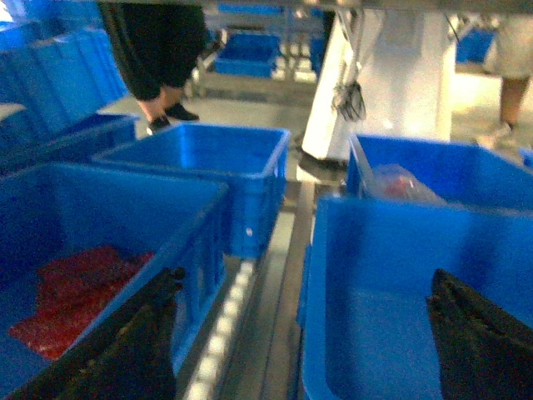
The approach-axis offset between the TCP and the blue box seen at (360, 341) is 22cm.
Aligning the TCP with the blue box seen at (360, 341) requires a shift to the right.
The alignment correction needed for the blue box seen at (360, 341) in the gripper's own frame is 11cm to the right and 31cm down.
